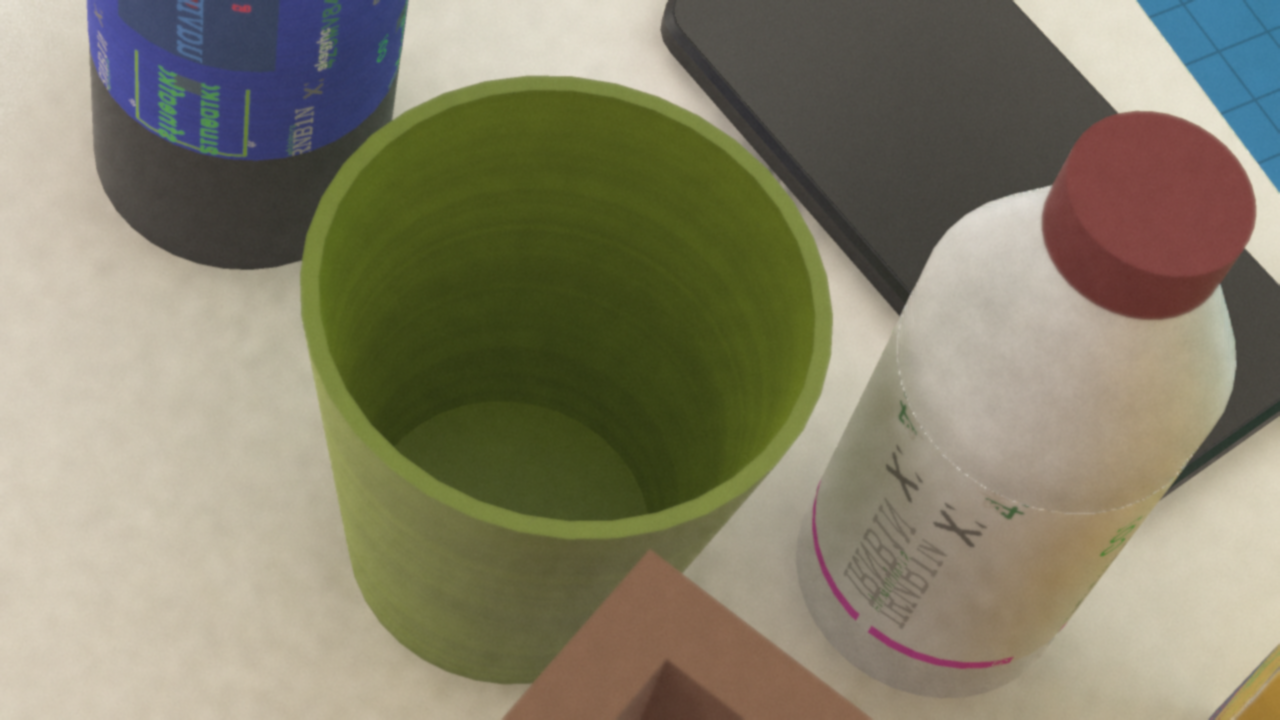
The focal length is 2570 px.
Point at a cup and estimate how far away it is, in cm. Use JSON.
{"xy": [550, 355], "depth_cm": 49.5}
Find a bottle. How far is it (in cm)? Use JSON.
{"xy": [1030, 410], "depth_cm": 40.8}
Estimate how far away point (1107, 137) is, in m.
0.393
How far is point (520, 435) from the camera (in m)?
0.503
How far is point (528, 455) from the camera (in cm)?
50.1
